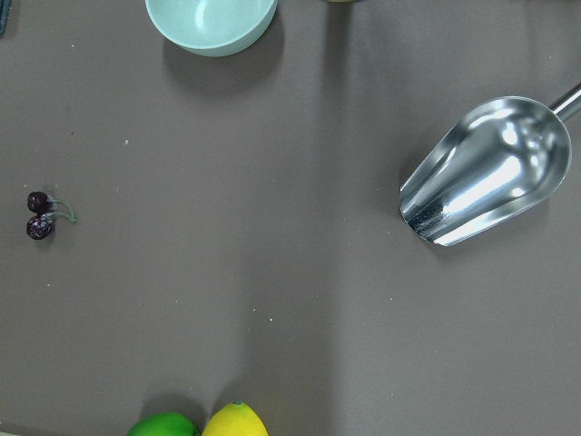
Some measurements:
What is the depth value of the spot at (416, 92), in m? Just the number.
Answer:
0.412
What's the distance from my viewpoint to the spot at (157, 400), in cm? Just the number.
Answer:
42.4
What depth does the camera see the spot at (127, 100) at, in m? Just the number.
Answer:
0.463
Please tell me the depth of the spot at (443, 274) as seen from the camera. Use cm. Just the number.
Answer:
39.2
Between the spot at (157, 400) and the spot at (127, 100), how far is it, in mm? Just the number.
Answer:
320
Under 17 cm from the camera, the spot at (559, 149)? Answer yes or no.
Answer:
no
